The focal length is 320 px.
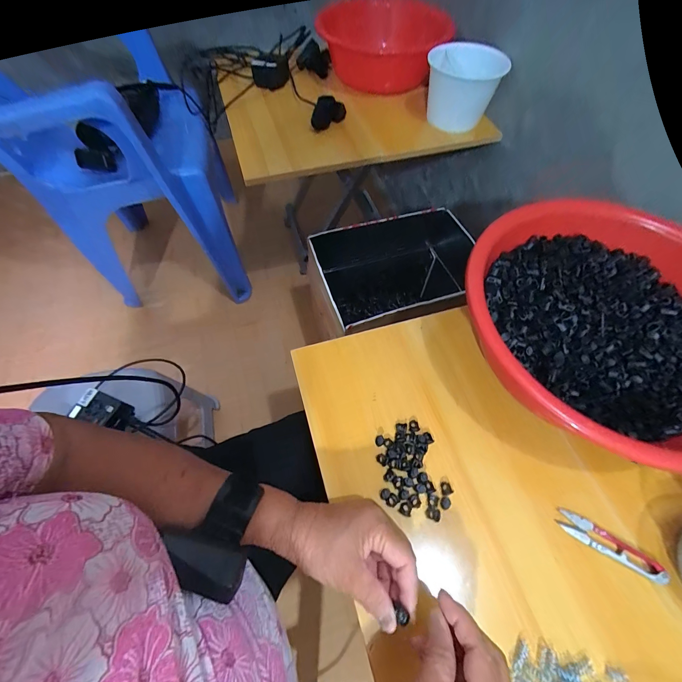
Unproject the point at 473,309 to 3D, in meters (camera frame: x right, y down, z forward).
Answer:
(0.157, -0.037, 0.378)

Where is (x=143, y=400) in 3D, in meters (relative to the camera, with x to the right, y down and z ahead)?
(-0.372, 0.112, 0.601)

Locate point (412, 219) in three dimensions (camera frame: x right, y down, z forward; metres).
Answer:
(0.184, -0.316, 0.831)

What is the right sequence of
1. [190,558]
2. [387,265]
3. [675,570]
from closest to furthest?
1. [190,558]
2. [675,570]
3. [387,265]

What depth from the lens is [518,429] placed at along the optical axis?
1.325 feet

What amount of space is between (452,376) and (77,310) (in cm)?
128.9

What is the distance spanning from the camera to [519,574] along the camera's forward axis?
0.333 meters

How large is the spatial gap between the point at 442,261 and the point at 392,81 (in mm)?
499

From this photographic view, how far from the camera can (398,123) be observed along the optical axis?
917mm

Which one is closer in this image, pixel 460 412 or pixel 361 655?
pixel 460 412

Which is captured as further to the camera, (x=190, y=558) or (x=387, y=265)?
(x=387, y=265)

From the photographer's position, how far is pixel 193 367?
0.986 meters

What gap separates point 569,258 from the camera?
441 mm

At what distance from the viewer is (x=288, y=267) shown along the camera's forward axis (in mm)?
1130

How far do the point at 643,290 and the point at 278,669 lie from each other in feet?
1.878

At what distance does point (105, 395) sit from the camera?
57.1 centimetres

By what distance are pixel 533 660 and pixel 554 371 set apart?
0.285 metres

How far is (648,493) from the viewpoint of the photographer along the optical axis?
36.7cm

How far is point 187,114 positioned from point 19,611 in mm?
999

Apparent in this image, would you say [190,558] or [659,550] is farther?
[659,550]

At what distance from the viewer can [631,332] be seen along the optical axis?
40.2 cm

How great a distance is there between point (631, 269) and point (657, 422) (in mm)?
198

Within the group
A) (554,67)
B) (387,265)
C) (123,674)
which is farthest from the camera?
(387,265)
